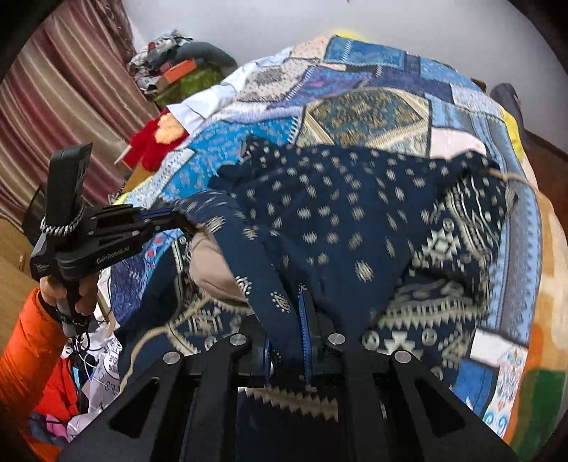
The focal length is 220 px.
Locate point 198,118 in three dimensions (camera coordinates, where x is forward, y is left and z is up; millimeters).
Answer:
(587, 282, 393)

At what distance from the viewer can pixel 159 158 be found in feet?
1.804

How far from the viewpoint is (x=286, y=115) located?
1.312ft

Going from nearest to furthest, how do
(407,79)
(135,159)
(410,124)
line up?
(410,124) < (407,79) < (135,159)

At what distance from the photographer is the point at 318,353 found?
0.231 ft

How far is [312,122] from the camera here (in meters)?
0.365

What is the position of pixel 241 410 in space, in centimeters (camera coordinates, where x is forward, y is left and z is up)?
(10.7, 2.9, -11.1)

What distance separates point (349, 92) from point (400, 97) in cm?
10.0

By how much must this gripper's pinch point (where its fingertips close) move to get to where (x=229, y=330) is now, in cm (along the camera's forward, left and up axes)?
(2.2, 4.3, -3.2)

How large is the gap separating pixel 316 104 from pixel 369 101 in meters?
0.110

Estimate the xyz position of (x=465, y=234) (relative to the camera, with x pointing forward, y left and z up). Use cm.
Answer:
(15.8, -17.4, 0.5)

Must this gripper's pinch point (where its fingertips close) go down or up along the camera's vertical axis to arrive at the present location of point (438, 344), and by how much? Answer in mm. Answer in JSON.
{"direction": "down", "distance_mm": 35}

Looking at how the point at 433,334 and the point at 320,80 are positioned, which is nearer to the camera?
the point at 433,334

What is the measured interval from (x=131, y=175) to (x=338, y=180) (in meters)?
0.855

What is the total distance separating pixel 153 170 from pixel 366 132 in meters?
0.607

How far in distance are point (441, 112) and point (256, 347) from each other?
0.411 metres

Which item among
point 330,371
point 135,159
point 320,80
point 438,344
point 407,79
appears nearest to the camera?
point 330,371

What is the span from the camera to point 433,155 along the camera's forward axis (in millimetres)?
235

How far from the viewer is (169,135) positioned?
556 millimetres

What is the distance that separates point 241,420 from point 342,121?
404 millimetres

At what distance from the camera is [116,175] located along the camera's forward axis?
1262 mm

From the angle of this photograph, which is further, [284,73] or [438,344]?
[284,73]

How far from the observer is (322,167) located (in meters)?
0.243

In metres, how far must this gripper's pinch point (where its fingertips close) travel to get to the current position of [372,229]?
0.094

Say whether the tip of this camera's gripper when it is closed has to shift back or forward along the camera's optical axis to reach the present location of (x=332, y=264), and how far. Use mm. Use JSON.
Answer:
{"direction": "forward", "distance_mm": 30}

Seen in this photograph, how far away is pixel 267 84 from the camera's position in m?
0.533

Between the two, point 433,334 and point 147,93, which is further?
point 147,93
